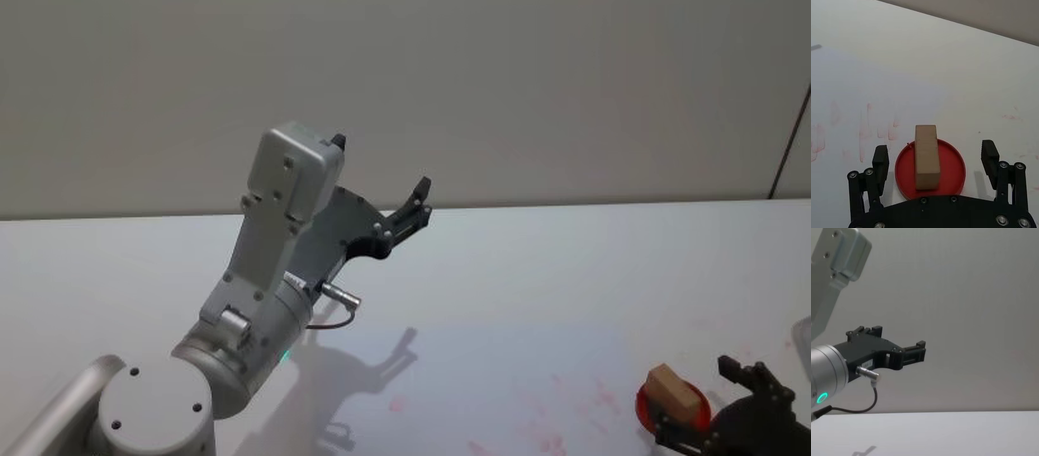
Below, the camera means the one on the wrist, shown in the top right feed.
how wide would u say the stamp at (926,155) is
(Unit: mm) I'd estimate 19 mm.
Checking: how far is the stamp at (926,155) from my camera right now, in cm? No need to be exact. 18 cm, roughly.
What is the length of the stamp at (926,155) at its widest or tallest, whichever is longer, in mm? Somewhere around 54 mm.
